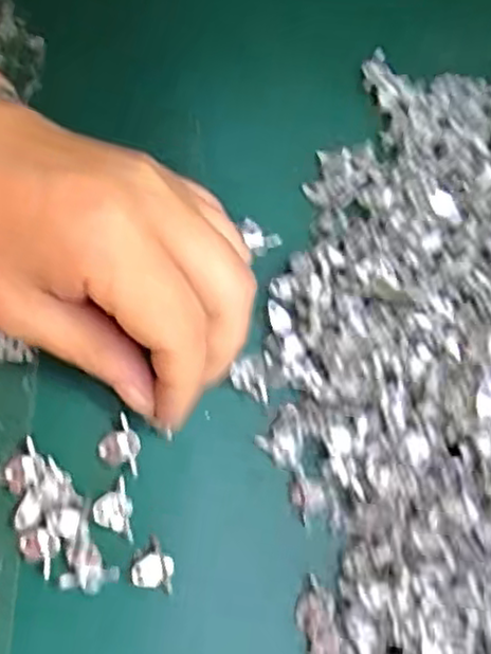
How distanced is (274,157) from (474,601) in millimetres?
325

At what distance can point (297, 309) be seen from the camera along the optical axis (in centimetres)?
26.6

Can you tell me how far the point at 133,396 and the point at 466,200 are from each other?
0.131m

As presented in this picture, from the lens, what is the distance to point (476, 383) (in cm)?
23.7

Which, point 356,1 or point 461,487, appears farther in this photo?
point 356,1

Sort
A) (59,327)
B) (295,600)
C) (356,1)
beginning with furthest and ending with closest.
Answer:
(356,1), (295,600), (59,327)

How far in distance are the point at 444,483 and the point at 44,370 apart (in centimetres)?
13.9

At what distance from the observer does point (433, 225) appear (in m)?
0.255

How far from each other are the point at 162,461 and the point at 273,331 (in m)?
0.060

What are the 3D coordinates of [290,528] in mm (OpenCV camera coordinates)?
(14, 66, 255)

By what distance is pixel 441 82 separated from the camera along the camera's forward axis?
0.282m

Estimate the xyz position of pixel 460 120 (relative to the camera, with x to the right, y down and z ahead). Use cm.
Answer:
(7.9, -7.7, 27.3)

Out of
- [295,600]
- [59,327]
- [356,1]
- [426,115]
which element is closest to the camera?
[59,327]

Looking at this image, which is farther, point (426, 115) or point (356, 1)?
point (356, 1)

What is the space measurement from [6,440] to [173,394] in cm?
6.8

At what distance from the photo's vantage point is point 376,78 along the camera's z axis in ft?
0.943

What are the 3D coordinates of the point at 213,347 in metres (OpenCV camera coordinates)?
(-0.011, 0.006, 0.237)

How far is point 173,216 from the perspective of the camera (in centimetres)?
21.3

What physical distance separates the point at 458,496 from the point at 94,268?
13.4cm

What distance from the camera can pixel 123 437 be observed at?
0.252m

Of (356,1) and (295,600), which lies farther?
(356,1)

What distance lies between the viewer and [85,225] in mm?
196

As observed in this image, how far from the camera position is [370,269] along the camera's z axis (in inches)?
10.27
